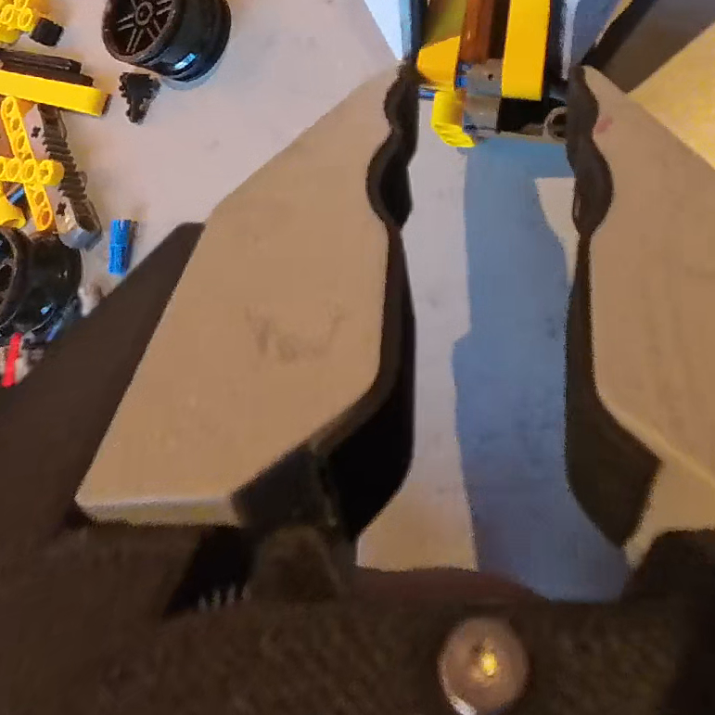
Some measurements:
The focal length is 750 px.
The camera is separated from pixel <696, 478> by 7 cm.
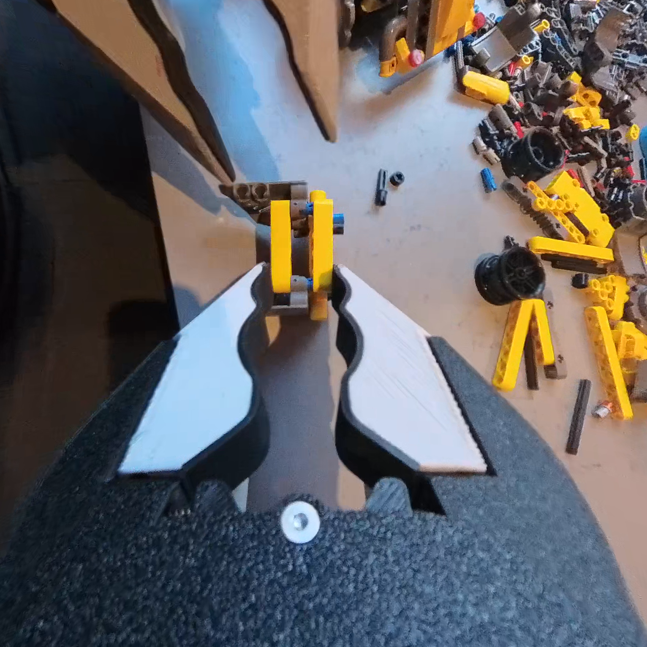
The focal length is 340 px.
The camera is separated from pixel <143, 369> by 8 cm.
